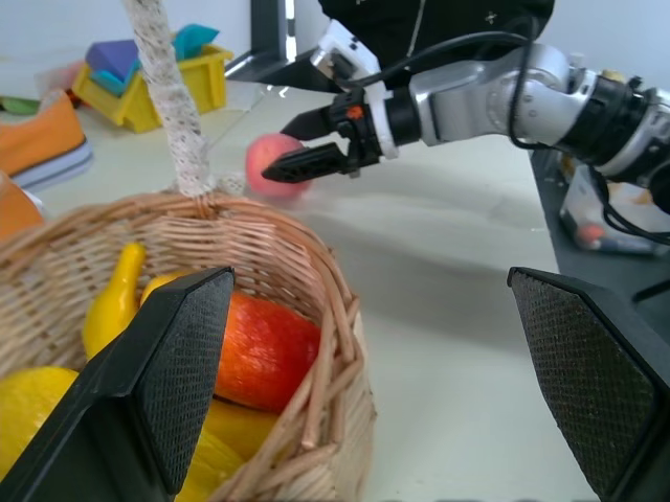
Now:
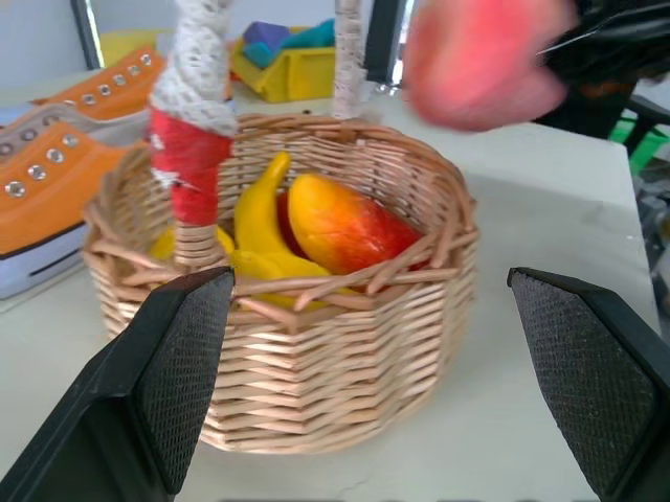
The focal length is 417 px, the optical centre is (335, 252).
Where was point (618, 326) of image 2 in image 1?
on the gripper
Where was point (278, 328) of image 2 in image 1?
out of view
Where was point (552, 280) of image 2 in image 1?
on the gripper
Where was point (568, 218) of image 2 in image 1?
[473, 217]
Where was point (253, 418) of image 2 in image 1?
out of view
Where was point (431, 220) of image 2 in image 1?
[318, 304]
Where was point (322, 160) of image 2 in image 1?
[185, 239]
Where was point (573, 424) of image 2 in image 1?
on the gripper
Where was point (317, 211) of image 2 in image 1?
hidden
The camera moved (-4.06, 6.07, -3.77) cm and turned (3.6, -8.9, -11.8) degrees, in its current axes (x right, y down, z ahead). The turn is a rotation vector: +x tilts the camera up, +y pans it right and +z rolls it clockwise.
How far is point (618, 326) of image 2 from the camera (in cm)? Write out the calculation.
Match in image 1: it moves with the camera, so can't triangulate
Depth by eye ≈ 6.4 cm
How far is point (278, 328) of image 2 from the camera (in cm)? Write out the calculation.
Match in image 1: out of view, so can't triangulate
Depth by eye ≈ 14.1 cm
